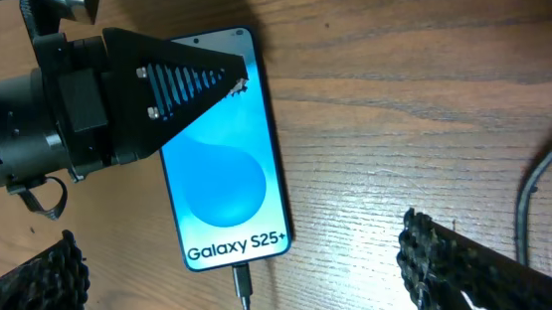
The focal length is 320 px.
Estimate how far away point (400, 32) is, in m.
0.166
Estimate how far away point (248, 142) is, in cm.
21.8
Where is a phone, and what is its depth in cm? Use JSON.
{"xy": [221, 158], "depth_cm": 22.3}
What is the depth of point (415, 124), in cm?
17.0
